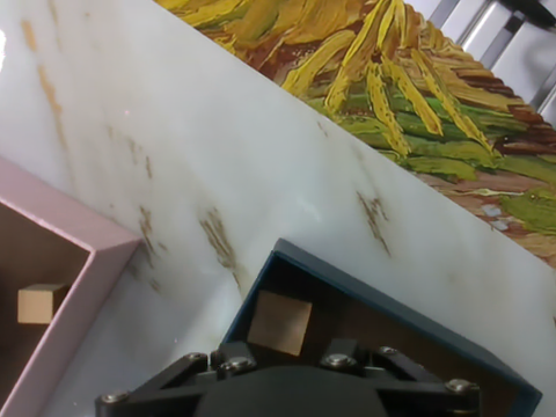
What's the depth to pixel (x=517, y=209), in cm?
About 31.7cm
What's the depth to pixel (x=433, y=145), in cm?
About 31.8cm
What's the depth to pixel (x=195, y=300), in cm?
About 32.5cm
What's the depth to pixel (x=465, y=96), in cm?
About 31.7cm
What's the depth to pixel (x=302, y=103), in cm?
About 32.0cm
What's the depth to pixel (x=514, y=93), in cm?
About 31.7cm
